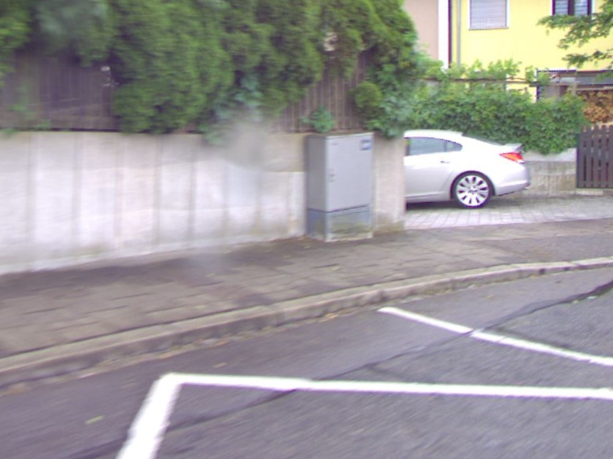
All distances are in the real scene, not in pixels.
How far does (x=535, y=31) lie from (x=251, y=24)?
21482mm

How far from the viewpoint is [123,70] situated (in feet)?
23.4

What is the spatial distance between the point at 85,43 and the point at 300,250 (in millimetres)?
3209

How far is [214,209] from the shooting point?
843cm

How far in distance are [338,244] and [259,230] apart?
87 centimetres

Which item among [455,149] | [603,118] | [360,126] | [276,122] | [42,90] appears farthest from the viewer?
[603,118]

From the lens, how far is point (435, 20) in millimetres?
27718

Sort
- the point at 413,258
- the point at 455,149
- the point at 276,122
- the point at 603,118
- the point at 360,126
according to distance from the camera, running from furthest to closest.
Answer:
the point at 603,118 > the point at 455,149 > the point at 360,126 > the point at 276,122 > the point at 413,258

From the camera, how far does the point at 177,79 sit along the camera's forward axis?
7.23m

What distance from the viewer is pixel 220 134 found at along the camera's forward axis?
27.0 feet

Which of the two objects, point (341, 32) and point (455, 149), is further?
point (455, 149)

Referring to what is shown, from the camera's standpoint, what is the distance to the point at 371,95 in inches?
387

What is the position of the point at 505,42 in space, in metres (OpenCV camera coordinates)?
(6.54, -6.09, 27.58)

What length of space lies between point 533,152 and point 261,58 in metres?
10.2

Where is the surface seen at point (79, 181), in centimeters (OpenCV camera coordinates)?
(-208, -40, 702)

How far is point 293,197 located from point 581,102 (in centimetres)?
945

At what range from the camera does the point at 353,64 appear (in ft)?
30.9

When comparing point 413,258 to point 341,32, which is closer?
point 413,258

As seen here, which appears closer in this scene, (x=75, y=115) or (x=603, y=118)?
(x=75, y=115)

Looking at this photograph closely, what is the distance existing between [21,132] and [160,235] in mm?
1926

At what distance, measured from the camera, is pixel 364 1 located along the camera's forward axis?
30.7ft

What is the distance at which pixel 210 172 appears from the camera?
27.3 feet

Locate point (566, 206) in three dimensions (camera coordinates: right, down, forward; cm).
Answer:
(436, -45, 1478)
